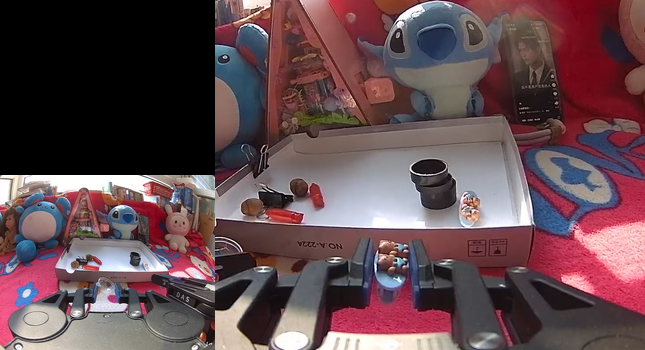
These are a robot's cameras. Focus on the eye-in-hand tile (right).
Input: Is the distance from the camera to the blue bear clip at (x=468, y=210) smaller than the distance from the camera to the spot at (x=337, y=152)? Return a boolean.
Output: True
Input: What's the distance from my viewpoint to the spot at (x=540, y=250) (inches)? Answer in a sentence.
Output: From the lens, the spot at (x=540, y=250) is about 9.2 inches away.
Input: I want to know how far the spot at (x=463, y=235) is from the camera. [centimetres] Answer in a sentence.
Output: The range from the camera to the spot at (x=463, y=235) is 21.3 centimetres.
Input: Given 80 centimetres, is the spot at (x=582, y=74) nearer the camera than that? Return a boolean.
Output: True
